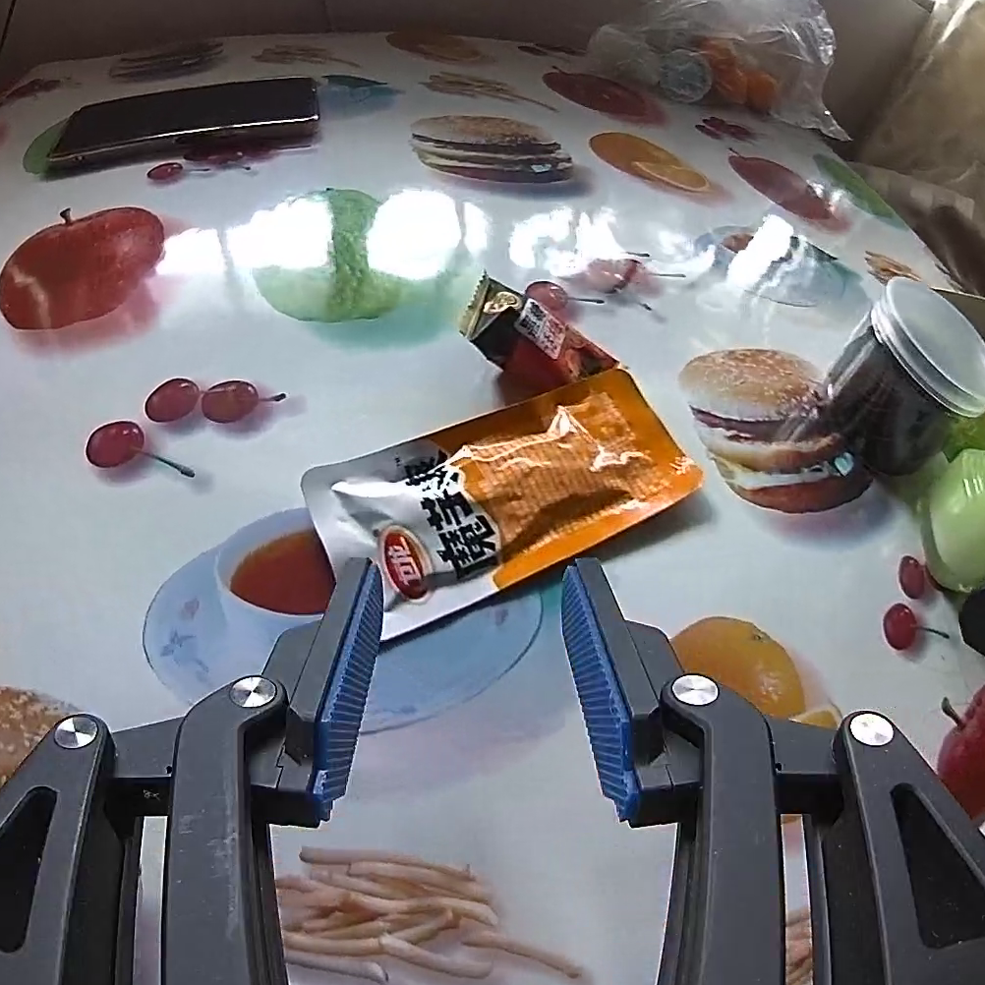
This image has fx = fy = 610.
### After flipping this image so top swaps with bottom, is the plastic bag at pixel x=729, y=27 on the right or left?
right

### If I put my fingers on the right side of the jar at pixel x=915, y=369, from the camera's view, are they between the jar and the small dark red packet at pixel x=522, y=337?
no

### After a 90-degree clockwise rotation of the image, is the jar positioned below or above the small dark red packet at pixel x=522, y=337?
below

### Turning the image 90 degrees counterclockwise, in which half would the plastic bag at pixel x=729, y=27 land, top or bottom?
top

